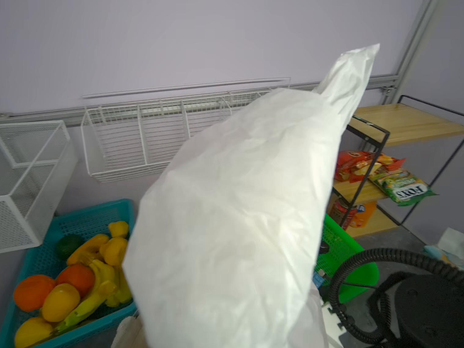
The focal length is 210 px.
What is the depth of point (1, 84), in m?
0.443
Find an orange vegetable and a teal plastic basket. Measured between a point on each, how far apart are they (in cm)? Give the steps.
Orange vegetable: at (32, 290), depth ≈ 43.1 cm
Teal plastic basket: at (85, 222), depth ≈ 65.0 cm
Offset in the image plane ≈ 9.5 cm
Depth offset = 65.0 - 43.1 = 21.9 cm
Total distance = √(offset in the image plane² + depth offset²) = √(9.5² + 21.9²) = 23.9 cm
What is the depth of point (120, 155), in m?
0.599
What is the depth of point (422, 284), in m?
0.170
